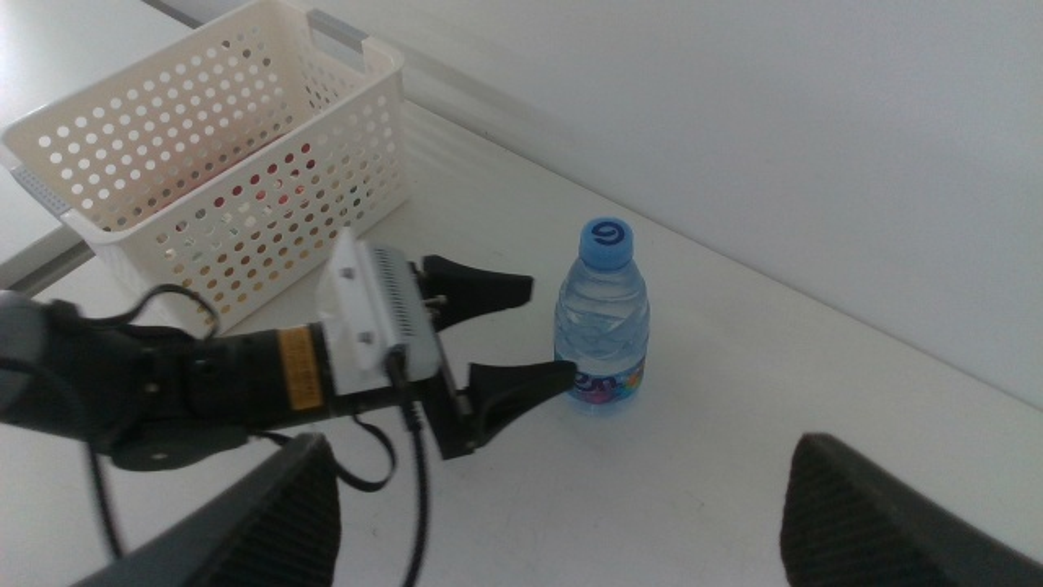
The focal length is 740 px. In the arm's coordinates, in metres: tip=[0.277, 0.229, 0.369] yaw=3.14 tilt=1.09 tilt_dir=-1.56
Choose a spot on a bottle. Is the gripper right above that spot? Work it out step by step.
Bottle: pixel (603, 318)
Spot straight below the gripper: below the picture
Error right in the picture ≈ 0.037 m
Error up in the picture ≈ 0.240 m
Picture right, in the arm's axes = (cos(yaw), sin(yaw)) = (cos(3.14), sin(3.14)) = (-1.000, 0.002)
Picture up, in the arm's axes = (-sin(yaw), cos(yaw)) = (-0.002, -1.000)
Move = error right × picture right + error up × picture up = 0.037 × (-1.000, 0.002) + 0.240 × (-0.002, -1.000) = (-0.037, -0.240) m
New position = tip + move = (0.277, 0.229) + (-0.037, -0.240) = (0.240, -0.011) m
Distance to move = √((-0.037)² + (-0.240)²) = 0.243 m
Lined up (within 0.02 m)? 0.243 ≥ 0.02, so no
